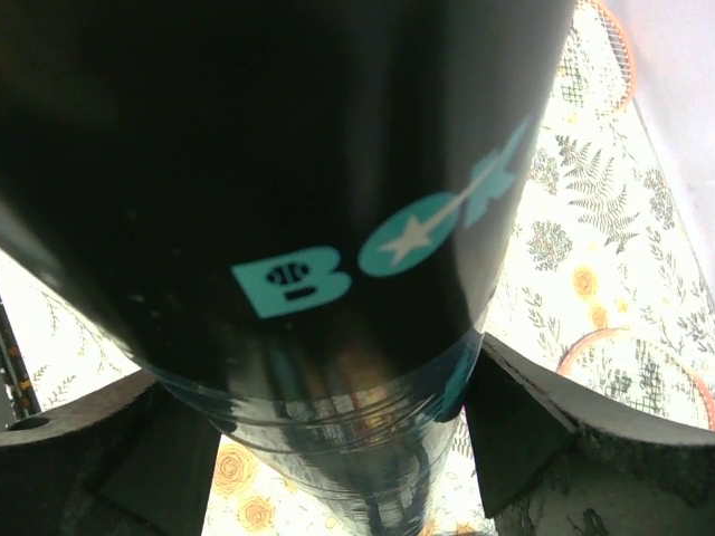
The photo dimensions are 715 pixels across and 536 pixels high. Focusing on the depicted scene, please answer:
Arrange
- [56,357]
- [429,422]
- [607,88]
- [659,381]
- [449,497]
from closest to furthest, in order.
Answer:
[429,422] → [56,357] → [449,497] → [659,381] → [607,88]

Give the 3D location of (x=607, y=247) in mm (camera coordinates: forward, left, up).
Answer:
(558, -286, 24)

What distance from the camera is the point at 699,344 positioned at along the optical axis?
588 mm

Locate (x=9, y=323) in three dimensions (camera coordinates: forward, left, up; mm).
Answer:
(344, 255, -41)

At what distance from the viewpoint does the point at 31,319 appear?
1.146 ft

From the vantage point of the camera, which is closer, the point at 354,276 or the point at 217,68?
the point at 217,68

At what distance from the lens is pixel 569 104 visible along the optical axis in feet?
1.872

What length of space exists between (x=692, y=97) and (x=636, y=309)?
259mm

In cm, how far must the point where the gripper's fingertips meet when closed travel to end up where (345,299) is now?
8.6

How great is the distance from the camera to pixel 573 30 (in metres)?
0.588

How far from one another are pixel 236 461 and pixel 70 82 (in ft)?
1.290

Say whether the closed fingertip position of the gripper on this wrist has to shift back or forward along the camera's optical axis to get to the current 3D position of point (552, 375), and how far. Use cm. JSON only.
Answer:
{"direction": "back", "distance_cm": 5.1}

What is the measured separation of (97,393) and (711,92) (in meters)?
0.685

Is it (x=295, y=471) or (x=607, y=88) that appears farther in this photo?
(x=607, y=88)

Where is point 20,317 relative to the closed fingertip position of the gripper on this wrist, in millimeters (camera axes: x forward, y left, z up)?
(198, 245, -17)

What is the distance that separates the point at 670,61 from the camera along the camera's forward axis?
58.0 cm

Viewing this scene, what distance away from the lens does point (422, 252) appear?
65mm

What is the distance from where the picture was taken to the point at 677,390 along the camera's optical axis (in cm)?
56.3

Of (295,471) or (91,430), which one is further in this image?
(295,471)

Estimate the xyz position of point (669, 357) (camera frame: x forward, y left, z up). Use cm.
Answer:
(56.7, -36.4, -10.5)

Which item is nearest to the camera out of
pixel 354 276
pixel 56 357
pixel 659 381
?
pixel 354 276

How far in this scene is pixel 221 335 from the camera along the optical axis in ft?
0.210

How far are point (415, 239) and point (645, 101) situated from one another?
0.689m

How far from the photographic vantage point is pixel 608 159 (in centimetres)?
57.9

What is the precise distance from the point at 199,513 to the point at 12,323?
1.035 ft

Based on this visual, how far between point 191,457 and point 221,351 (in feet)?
0.178

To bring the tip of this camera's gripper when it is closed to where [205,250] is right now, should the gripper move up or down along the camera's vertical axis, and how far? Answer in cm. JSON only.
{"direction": "up", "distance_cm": 2.2}
